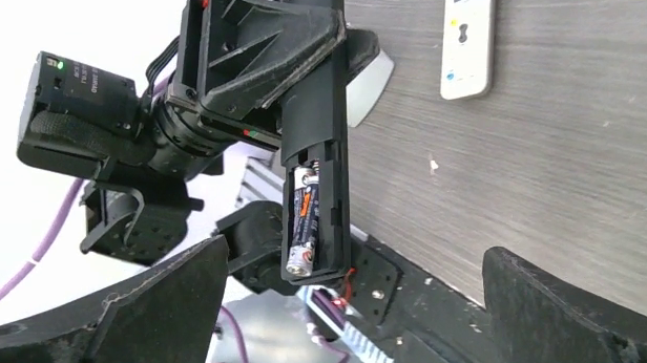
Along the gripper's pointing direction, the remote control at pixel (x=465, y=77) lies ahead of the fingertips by 0.269m.
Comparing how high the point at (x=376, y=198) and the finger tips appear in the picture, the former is higher.
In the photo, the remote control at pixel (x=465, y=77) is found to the right of the gripper.
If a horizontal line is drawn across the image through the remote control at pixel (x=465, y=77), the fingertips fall below it.
